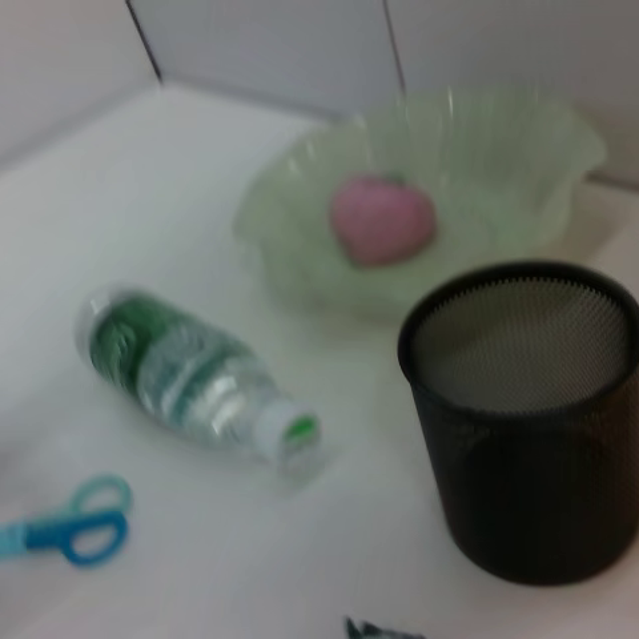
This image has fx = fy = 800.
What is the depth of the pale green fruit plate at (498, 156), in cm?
48.4
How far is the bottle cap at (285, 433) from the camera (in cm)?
40.0
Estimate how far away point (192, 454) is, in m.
0.44
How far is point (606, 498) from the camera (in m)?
0.30
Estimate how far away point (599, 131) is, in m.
0.50
